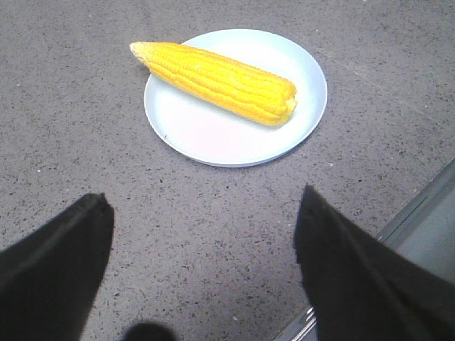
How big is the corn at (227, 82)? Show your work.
Physical size ≈ 18.3 cm
Edges: (130, 45), (293, 108)
Size in pixels = √((293 - 130)² + (108 - 45)²) = 175 px
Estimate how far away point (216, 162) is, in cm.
34.1
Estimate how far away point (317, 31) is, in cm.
46.2
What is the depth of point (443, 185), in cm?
33.2
